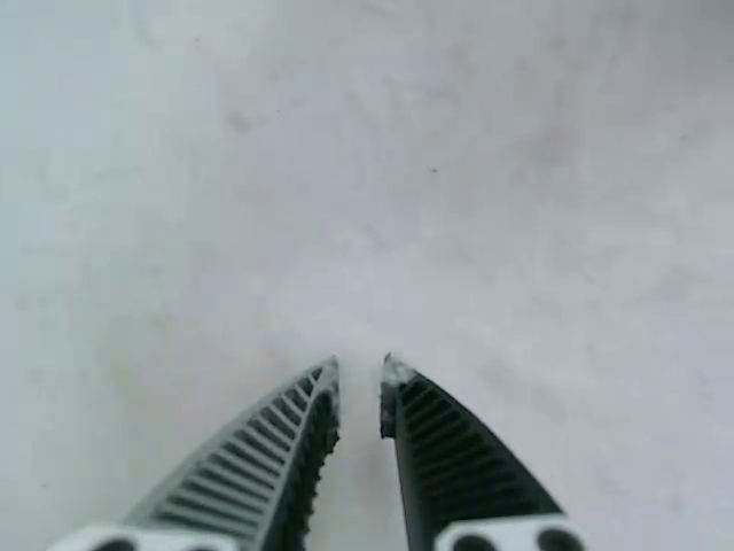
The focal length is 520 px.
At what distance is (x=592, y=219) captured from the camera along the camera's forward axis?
0.480ft

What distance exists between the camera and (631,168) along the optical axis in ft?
0.476

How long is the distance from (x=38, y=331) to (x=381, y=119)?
0.453 feet

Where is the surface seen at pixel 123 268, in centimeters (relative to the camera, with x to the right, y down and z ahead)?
(-7.9, -0.1, 17.7)

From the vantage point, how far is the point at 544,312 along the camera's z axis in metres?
0.147

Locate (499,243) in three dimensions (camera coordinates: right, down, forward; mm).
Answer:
(41, -8, 151)

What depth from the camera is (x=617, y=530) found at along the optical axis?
0.454ft

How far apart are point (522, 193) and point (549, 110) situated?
25 millimetres

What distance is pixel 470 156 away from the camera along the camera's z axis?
0.155 meters

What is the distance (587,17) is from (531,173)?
0.155ft

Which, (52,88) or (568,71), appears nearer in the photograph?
(568,71)

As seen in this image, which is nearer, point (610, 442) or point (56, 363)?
point (610, 442)

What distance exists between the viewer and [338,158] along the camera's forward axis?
0.163 metres

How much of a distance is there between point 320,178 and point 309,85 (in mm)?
31

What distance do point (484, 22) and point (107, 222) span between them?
0.139 m

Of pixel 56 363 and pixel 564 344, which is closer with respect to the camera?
pixel 564 344

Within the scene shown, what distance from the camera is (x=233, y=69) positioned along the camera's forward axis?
0.569 feet

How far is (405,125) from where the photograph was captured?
159mm

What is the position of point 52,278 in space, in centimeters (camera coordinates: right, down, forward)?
(-10.6, 0.3, 18.3)

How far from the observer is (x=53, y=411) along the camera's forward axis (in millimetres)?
178

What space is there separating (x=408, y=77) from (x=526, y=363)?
0.302ft
